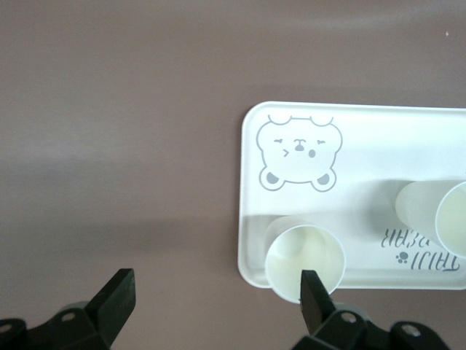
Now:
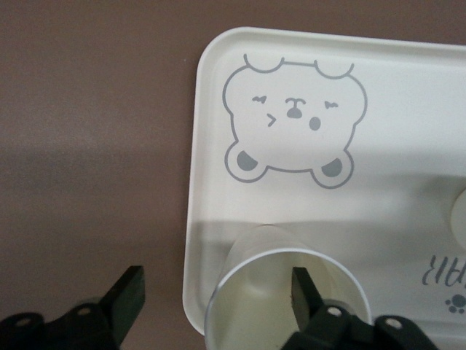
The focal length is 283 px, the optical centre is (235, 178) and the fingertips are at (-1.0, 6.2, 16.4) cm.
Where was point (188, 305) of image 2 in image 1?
[241, 267]
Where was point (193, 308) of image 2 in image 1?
[244, 268]
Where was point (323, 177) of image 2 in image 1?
[318, 185]
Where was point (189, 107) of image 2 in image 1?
[236, 147]
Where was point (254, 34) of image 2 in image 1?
[275, 104]
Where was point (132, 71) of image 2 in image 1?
[200, 128]
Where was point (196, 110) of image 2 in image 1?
[243, 149]
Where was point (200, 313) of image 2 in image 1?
[248, 271]
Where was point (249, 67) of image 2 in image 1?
[271, 122]
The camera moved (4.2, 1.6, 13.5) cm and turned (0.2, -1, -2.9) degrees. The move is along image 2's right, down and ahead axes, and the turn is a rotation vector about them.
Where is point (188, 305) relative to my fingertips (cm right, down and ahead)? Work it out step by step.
In image 1: (241, 267)
Lens distortion: small
With the camera's turn undone = (241, 267) rotated by (-0.2, 1, 2.9) degrees = (241, 268)
Disparity in x = 241 − 188 = 53 px
Pixels from centre = 241 − 235 = 6 px
Depth = (focal length × move right − pixels from centre × move ahead) / disparity = (283 × 4.2 − 6 × 13.5) / 53 = (1188.6 − 81) / 53 = 1107.6 / 53 = 20.9 cm
Right of the camera = (x − centre x) × depth / focal length = (188 − 235) × 20.9 / 283 = -3.5 cm
Down from the camera = (y − centre y) × depth / focal length = (305 − 178) × 20.9 / 283 = 9.4 cm
From the fingertips = (right, down, depth) − fingertips = (-3.5, 9.4, 20.9) − (-1.0, 6.2, 16.4) = (-2.5, 3.2, 4.5) cm
Between the fingers? no
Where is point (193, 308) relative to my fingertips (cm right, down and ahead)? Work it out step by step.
In image 1: (244, 268)
Lens distortion: small
With the camera's turn undone = (244, 268) rotated by (-0.2, 1, 2.9) degrees = (244, 270)
Disparity in x = 244 − 193 = 51 px
Pixels from centre = 244 − 235 = 9 px
Depth = (focal length × move right − pixels from centre × move ahead) / disparity = (283 × 4.2 − 9 × 13.5) / 51 = (1188.6 − 121.5) / 51 = 1067.1 / 51 = 20.9 cm
Right of the camera = (x − centre x) × depth / focal length = (193 − 235) × 20.9 / 283 = -3.1 cm
Down from the camera = (y − centre y) × depth / focal length = (308 − 178) × 20.9 / 283 = 9.6 cm
From the fingertips = (right, down, depth) − fingertips = (-3.1, 9.6, 20.9) − (-1.0, 6.2, 16.4) = (-2.1, 3.4, 4.5) cm
Between the fingers? no
